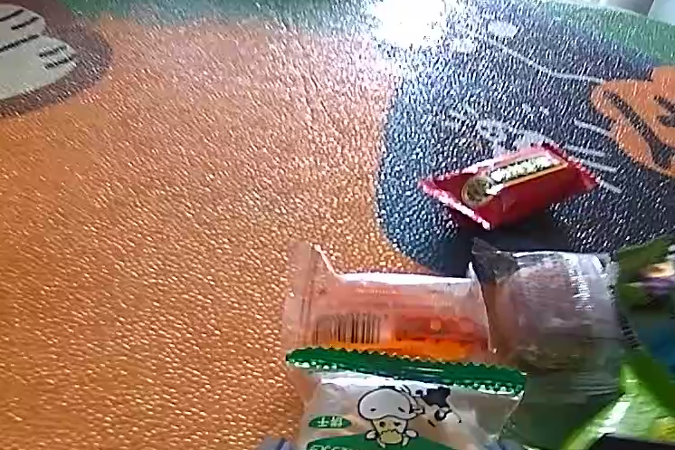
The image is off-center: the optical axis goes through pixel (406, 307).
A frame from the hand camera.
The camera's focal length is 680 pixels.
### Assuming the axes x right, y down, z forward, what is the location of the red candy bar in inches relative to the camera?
(1.6, -1.7, 9.8)

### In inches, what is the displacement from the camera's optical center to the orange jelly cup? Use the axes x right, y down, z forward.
(-0.1, 0.2, 7.8)

